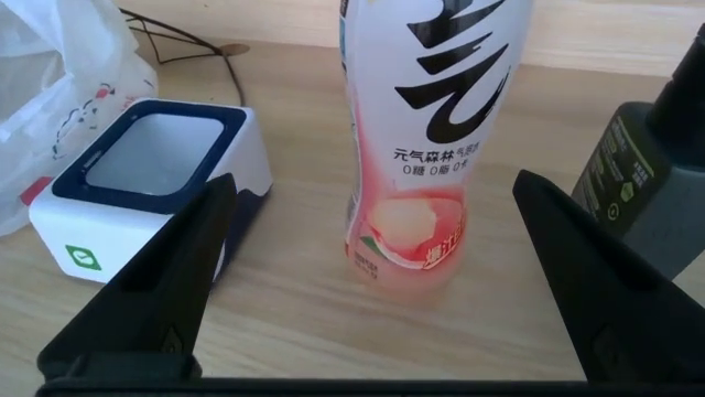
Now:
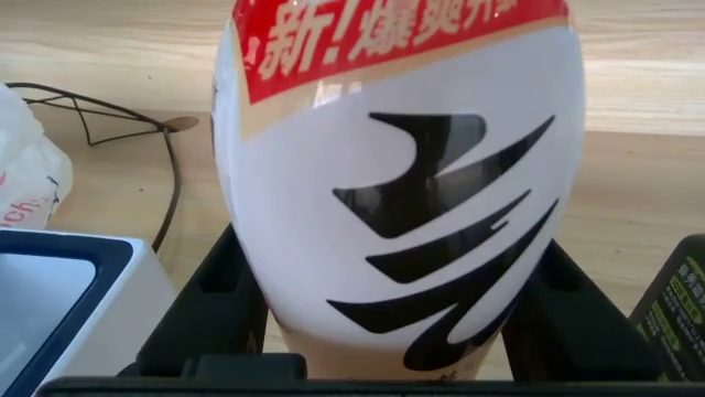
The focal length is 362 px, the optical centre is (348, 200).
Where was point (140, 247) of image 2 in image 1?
[251, 113]
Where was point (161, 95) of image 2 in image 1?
[216, 22]
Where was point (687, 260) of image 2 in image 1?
[618, 121]
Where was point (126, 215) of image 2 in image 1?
hidden
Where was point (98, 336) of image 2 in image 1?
[231, 163]
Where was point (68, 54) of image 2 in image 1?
out of view
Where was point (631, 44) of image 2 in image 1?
out of view
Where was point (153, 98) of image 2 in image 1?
[209, 25]
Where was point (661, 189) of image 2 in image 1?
hidden
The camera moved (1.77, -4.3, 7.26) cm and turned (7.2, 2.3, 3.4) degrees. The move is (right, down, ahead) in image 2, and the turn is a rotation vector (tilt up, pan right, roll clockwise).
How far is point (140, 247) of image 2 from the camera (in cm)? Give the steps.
Same point in image 1: (251, 113)
Lens distortion: small
With the camera's turn undone = (251, 113) rotated by (-7.2, -2.3, -3.4) degrees = (234, 165)
Disparity in x = 234 − 140 = 94 px
Pixels from centre = 234 − 348 = -114 px
Depth = (focal length × move right − pixels from centre × move ahead) / disparity = (362 × 1.77 − (-114) × 7.26) / 94 = (640.74 − (-827.64)) / 94 = 1468.38 / 94 = 15.6 cm
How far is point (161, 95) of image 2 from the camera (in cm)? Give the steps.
Same point in image 1: (216, 22)
Lens distortion: small
With the camera's turn undone = (216, 22) rotated by (-7.2, -2.3, -3.4) degrees = (198, 81)
Disparity in x = 198 − 161 = 37 px
Pixels from centre = 198 − 348 = -150 px
Depth = (focal length × move right − pixels from centre × move ahead) / disparity = (362 × 1.77 − (-150) × 7.26) / 37 = (640.74 − (-1089)) / 37 = 1729.74 / 37 = 46.7 cm
